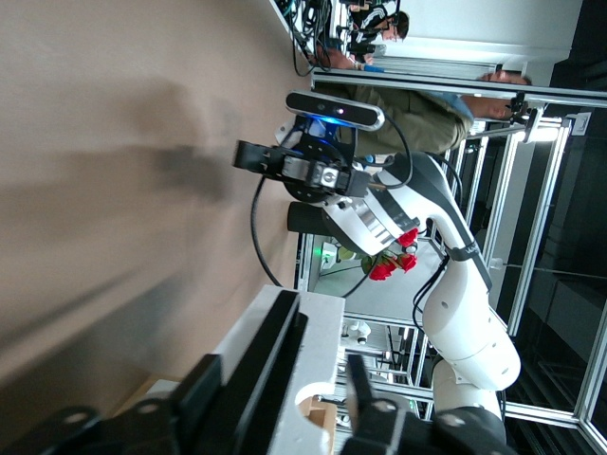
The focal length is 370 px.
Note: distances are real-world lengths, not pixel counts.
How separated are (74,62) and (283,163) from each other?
0.18 metres

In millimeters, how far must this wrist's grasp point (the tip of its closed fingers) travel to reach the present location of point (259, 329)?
24

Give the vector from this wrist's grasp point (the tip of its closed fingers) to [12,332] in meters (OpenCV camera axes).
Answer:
(-0.174, 0.001, 0.065)

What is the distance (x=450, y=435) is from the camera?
98 millimetres

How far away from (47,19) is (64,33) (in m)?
0.01

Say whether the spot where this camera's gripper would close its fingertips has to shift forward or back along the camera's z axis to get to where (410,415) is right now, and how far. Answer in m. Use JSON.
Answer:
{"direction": "back", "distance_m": 0.035}

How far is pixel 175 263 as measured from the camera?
437mm

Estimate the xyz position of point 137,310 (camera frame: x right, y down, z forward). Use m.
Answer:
(-0.169, 0.079, 0.368)

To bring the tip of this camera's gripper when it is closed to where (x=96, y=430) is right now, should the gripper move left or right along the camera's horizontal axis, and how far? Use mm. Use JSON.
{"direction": "left", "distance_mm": 48}

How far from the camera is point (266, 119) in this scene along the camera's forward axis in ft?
2.50

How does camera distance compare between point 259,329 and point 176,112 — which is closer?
point 259,329

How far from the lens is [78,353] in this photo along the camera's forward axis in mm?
290

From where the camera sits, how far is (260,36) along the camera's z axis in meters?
0.64

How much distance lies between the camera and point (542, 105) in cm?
120.1

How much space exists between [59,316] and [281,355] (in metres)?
0.19

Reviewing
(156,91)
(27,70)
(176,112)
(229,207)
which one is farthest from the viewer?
(229,207)

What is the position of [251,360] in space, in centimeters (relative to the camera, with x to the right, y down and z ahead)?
(-2.3, 5.3, 15.1)

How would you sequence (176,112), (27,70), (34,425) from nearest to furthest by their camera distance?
1. (27,70)
2. (34,425)
3. (176,112)

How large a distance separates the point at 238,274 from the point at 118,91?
0.45 m

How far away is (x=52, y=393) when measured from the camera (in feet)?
0.88

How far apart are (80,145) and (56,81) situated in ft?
0.14

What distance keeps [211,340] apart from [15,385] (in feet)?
1.21

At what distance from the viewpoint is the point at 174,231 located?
1.383 ft

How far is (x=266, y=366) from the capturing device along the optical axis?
0.15 m

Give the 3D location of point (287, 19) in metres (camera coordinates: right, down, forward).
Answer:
(-0.042, -0.472, 0.812)

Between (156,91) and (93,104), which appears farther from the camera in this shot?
(156,91)

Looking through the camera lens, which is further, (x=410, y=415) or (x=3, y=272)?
(x=3, y=272)
